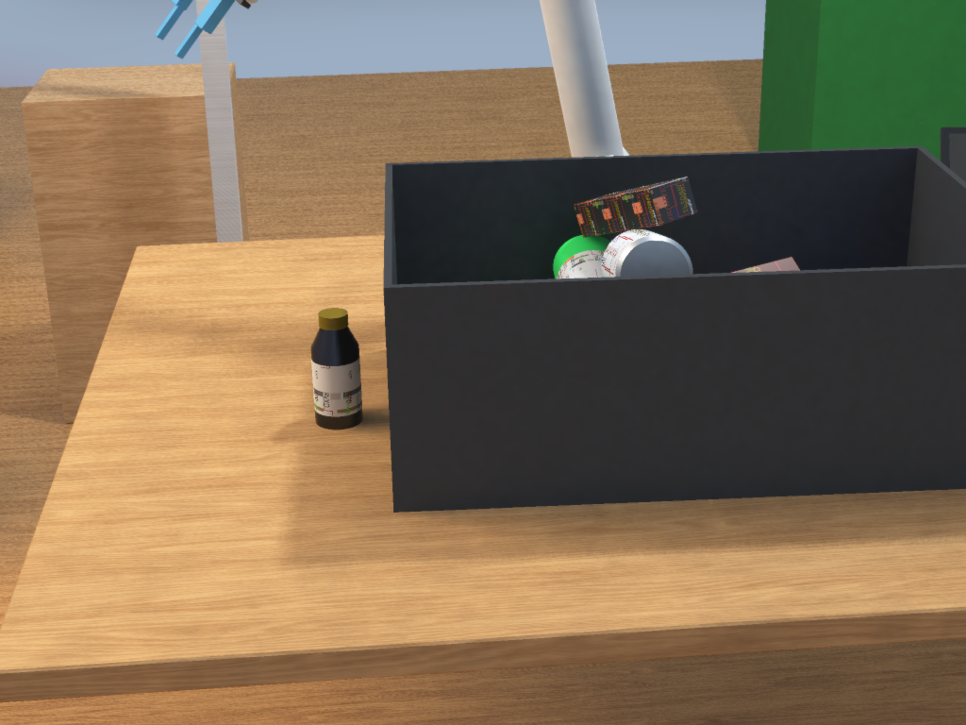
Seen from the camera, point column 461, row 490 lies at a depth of 4.7 feet.
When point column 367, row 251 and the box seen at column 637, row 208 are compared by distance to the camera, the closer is the box seen at column 637, row 208.
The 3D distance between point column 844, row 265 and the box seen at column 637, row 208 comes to 1.1 feet.
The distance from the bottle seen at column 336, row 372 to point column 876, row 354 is 1.7 feet.
